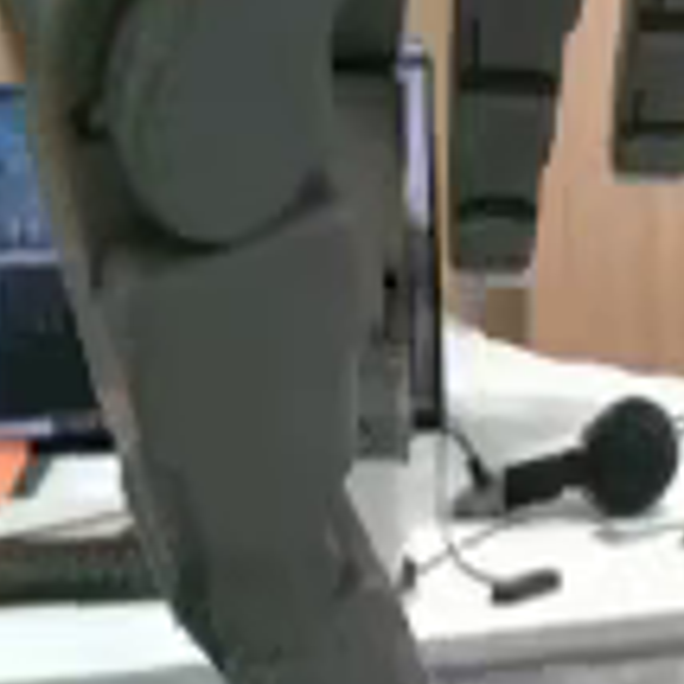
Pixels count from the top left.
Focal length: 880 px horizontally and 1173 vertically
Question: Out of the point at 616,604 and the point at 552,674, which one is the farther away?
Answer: The point at 616,604.

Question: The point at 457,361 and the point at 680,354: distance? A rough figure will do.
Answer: Approx. 173 cm.

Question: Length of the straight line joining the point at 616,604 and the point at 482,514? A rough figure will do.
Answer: Approx. 35 cm.

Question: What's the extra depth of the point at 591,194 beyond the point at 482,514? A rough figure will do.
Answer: Approx. 156 cm.

